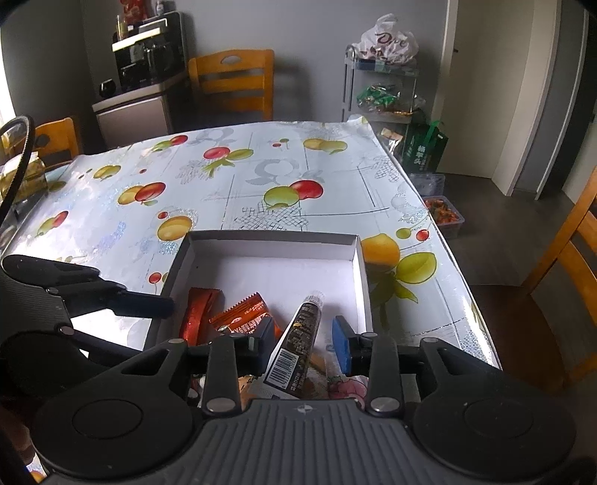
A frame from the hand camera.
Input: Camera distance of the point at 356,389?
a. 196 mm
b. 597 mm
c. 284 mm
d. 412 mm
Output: a. 196 mm
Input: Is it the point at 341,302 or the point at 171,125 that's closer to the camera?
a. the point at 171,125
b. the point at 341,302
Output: b. the point at 341,302
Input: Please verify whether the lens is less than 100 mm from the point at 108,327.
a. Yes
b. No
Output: b. No
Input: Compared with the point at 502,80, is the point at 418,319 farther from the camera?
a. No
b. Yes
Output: a. No
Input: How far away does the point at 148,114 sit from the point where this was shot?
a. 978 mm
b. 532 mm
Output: a. 978 mm
